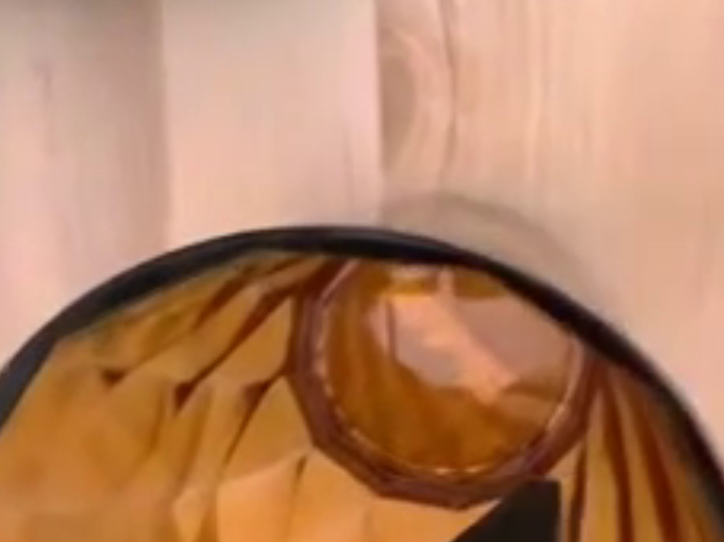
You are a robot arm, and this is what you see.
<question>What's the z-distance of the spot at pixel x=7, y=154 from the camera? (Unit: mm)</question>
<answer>226</answer>
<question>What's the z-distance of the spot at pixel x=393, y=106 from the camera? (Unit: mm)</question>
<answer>211</answer>
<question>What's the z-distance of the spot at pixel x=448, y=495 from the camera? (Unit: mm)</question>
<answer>216</answer>
